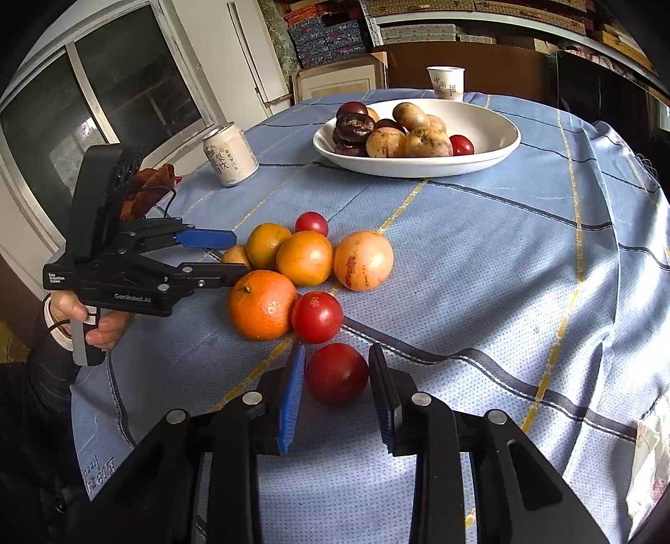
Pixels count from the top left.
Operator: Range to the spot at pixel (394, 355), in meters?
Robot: Looks like 0.137 meters.
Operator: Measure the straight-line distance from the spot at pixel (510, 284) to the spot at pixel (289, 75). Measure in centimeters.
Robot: 183.5 centimeters
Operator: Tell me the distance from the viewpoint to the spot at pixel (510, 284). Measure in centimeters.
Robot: I'd estimate 14.0 centimeters.
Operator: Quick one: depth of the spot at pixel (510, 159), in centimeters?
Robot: That's 22.3 centimeters.
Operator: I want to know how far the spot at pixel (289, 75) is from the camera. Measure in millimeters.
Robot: That's 1267 millimeters.
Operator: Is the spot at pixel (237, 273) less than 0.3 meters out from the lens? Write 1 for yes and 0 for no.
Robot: 1
